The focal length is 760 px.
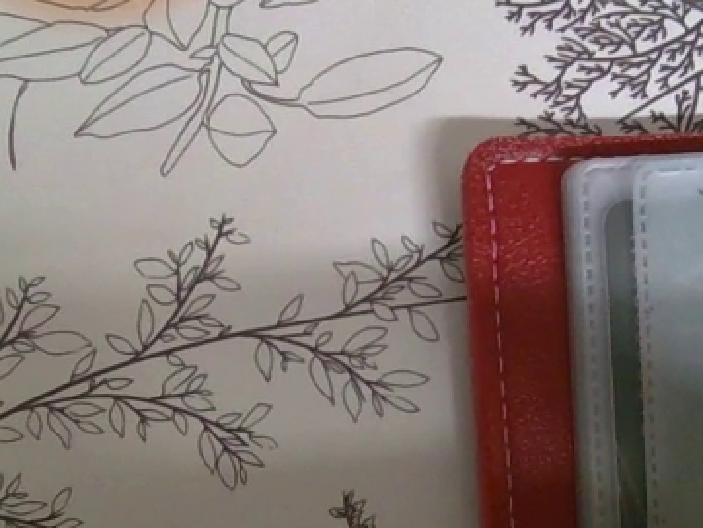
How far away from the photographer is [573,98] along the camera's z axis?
108 millimetres

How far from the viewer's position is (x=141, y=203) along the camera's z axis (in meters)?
0.101

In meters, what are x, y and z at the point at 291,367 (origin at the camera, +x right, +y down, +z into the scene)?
(-0.008, 0.014, 0.100)

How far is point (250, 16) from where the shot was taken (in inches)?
4.17

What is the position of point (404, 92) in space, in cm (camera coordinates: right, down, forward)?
(0.7, -2.3, 10.6)

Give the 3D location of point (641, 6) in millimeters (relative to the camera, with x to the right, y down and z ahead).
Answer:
(41, -36, 111)

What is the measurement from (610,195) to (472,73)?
1.07 inches

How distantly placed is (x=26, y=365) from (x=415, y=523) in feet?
0.182

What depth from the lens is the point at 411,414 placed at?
0.101 meters

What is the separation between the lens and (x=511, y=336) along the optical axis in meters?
0.096

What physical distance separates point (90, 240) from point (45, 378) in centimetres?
1.9

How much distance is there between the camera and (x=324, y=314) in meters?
0.102

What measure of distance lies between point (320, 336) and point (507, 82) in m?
0.044

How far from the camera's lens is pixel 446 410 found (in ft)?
0.333

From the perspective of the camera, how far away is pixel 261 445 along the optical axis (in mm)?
99

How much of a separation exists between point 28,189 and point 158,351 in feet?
0.091

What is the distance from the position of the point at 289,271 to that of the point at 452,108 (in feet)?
0.105

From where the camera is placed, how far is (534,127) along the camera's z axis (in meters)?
0.107
